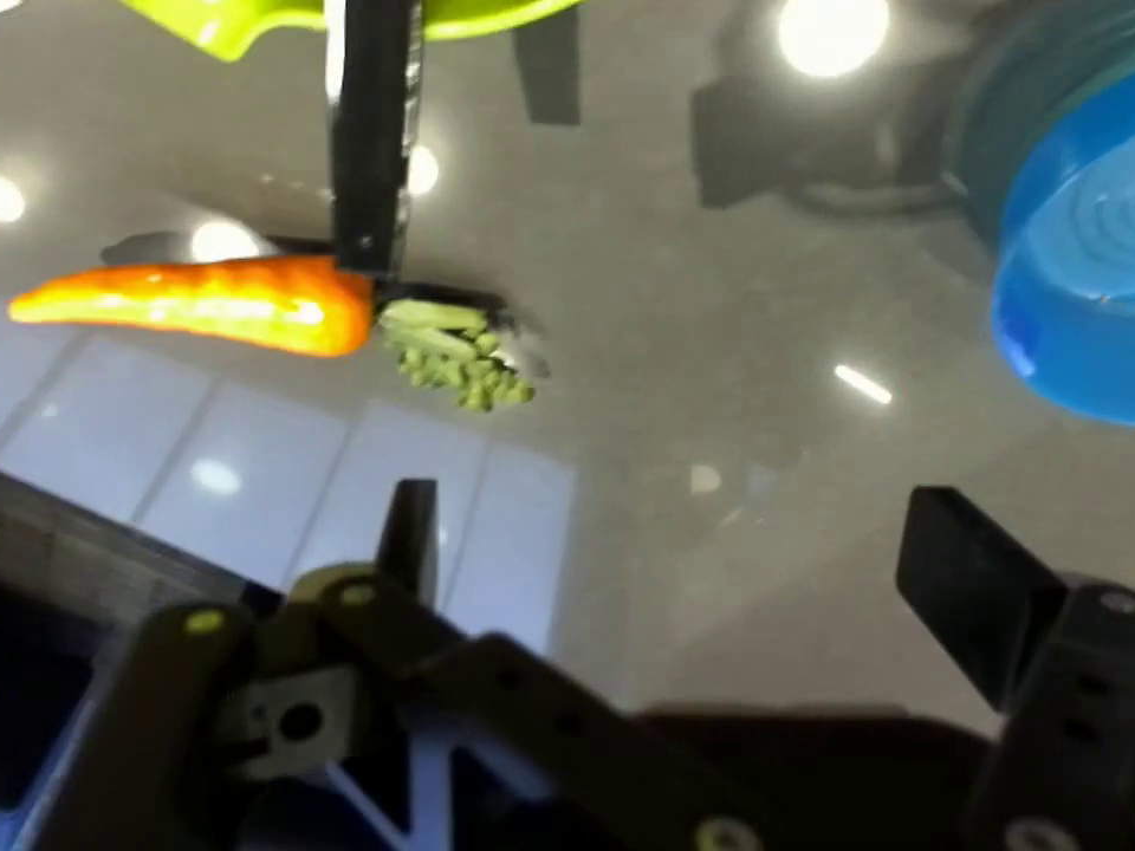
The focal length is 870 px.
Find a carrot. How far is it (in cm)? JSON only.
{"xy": [194, 301], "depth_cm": 33.1}
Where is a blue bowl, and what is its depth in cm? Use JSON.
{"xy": [1063, 355], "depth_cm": 29.0}
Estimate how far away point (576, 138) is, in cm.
30.5
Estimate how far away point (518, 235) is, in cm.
33.9
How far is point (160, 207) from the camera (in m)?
0.36
